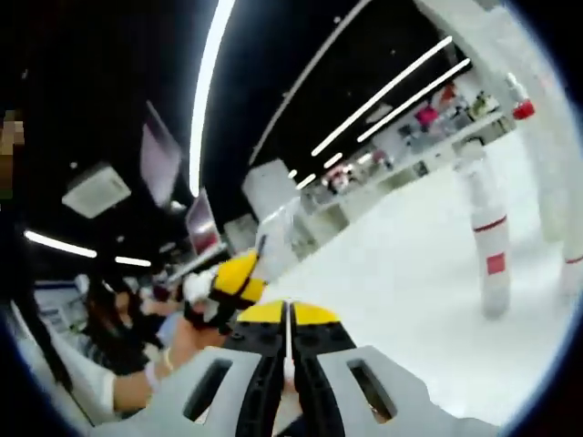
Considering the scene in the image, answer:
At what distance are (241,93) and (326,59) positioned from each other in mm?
1476

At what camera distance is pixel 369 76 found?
118.01 inches

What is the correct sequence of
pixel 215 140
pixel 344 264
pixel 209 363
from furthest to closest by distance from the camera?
pixel 215 140
pixel 344 264
pixel 209 363

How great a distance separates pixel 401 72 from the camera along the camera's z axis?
281.6cm

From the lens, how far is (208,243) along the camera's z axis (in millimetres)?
781

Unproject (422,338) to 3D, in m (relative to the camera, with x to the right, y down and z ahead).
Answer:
(0.116, 0.106, 0.115)

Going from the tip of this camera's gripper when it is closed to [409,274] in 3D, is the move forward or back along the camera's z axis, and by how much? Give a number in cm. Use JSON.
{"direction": "forward", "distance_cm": 9.3}

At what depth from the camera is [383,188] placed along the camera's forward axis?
2.554 meters

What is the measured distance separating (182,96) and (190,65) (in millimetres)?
473

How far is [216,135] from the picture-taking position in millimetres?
3126

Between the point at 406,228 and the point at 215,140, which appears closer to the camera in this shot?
the point at 406,228

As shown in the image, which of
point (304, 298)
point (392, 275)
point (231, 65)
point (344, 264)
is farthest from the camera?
point (231, 65)

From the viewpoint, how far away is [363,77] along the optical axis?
300.0cm

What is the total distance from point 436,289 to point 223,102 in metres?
3.175

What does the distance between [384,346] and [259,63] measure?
2964 mm

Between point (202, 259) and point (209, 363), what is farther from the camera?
point (202, 259)

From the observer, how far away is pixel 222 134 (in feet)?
10.467

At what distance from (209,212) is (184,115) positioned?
2276 mm

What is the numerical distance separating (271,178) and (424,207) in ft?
14.037

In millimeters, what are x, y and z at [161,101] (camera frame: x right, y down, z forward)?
(-1591, -1444, 1692)

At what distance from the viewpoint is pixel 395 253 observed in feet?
1.006

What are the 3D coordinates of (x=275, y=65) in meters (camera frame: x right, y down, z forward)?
(-0.203, -2.192, 2.145)

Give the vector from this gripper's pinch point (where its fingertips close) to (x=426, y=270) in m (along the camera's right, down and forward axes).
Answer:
(0.167, 0.014, 0.072)

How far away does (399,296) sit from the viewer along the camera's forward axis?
0.636 ft

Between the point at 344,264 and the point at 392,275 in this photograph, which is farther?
the point at 344,264

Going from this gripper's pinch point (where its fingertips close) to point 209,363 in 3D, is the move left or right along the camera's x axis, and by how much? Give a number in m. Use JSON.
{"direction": "left", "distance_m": 0.039}

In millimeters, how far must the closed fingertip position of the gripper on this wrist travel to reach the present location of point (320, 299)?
209
